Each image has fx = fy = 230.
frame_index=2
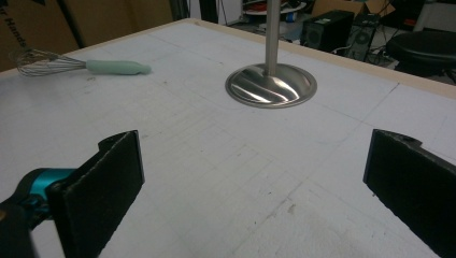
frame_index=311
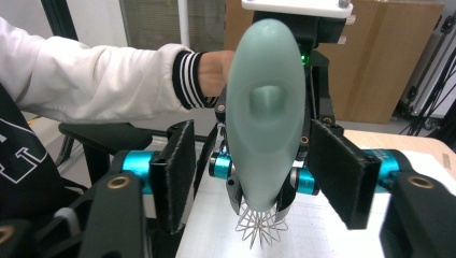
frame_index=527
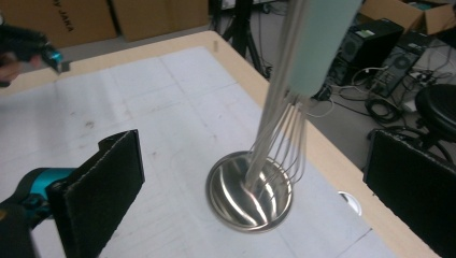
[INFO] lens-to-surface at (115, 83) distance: 55 cm
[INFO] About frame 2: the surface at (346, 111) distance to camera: 31 cm
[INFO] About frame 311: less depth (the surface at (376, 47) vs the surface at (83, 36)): the surface at (376, 47)
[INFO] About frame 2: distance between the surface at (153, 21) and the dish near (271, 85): 193 cm
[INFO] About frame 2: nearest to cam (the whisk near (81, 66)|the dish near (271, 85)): the dish
